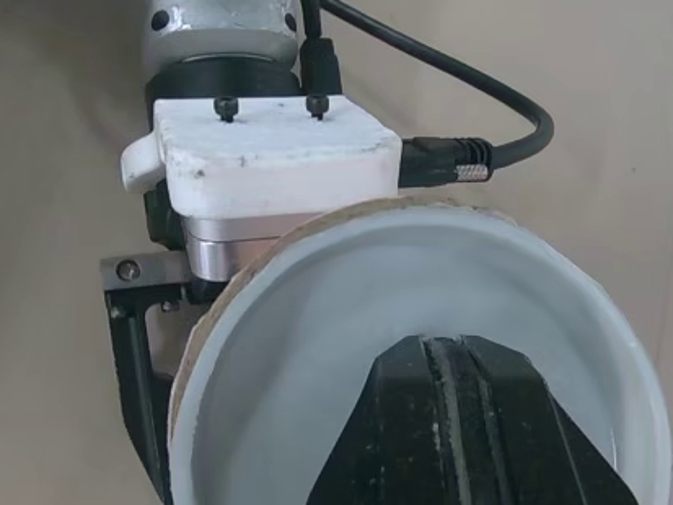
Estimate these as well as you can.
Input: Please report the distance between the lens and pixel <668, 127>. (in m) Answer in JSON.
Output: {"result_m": 0.284}
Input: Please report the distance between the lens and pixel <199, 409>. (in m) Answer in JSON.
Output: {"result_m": 0.088}
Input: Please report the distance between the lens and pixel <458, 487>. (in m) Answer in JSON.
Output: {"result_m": 0.059}
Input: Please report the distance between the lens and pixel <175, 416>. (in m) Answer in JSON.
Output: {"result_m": 0.089}
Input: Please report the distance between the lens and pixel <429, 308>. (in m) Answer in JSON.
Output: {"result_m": 0.099}
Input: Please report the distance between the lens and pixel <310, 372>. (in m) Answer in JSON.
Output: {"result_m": 0.098}
